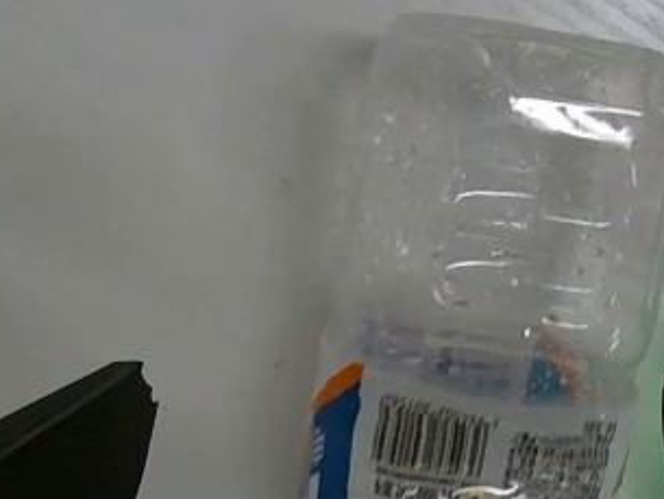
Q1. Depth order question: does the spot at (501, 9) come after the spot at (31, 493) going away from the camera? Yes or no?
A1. yes

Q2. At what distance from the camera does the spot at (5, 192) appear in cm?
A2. Maybe 21.6 centimetres.

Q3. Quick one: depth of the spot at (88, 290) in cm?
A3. It's roughly 21.9 centimetres from the lens.

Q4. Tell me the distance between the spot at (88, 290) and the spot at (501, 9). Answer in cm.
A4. Around 12.3 centimetres.

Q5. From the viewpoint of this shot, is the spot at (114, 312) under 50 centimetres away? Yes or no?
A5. yes

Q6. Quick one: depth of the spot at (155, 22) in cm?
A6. 20.9 centimetres or so.

